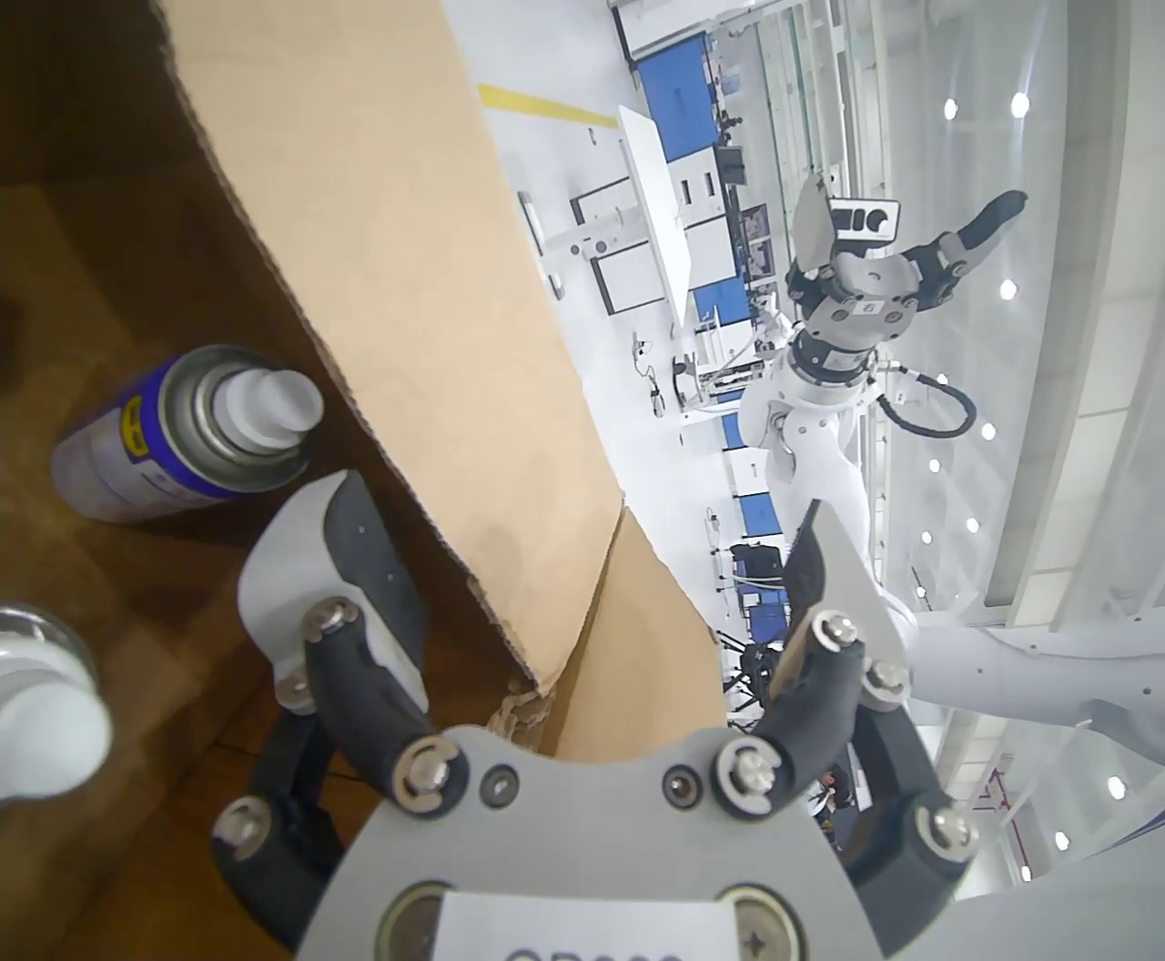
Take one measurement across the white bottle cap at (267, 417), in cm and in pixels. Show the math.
Real size ≈ 2.1 cm
Edges: (267, 370), (267, 453)
Apparent size = 453 - 370 = 83 px
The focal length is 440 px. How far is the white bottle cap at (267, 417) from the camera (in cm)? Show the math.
Distance = focal length · real size / apparent size = 440 · 2.1 / 83 = 11.1 cm
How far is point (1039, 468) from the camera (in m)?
4.815
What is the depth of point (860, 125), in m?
4.921
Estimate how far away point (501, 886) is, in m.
0.048
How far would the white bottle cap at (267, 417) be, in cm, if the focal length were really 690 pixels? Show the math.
Distance = focal length · real size / apparent size = 690 · 2.1 / 83 = 17.5 cm
